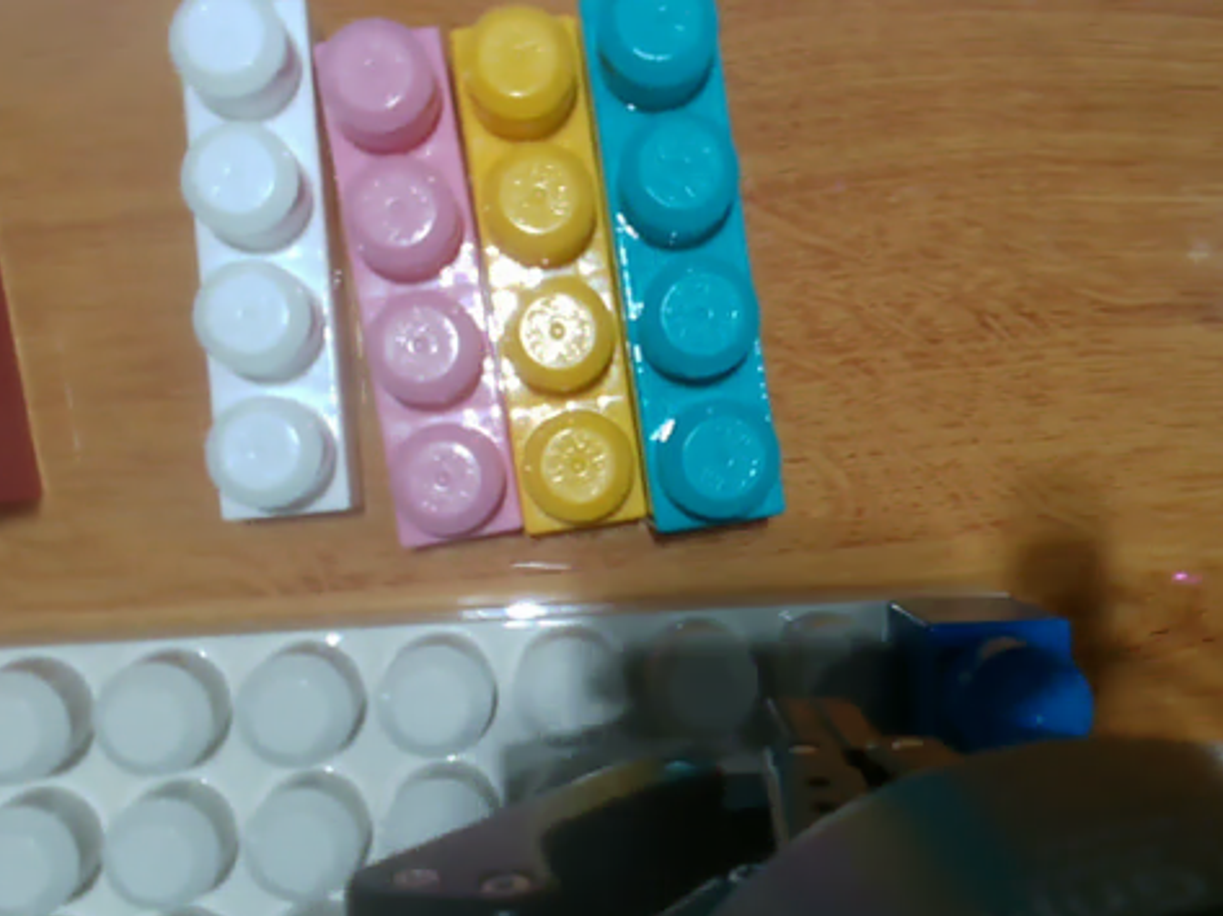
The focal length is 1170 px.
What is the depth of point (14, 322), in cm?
30.2
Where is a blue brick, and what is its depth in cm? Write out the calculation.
Pixel: (658, 166)
Opposite edges: (618, 268), (746, 249)
Span in pixels = √((746 − 618)² + (268 − 249)²) = 129 px
Real span ≈ 3.0 cm
Depth = focal length × real span ÷ span in pixels = 1170 × 3.0 ÷ 129 = 27.2 cm
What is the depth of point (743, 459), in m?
0.256
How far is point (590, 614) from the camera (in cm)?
31.1
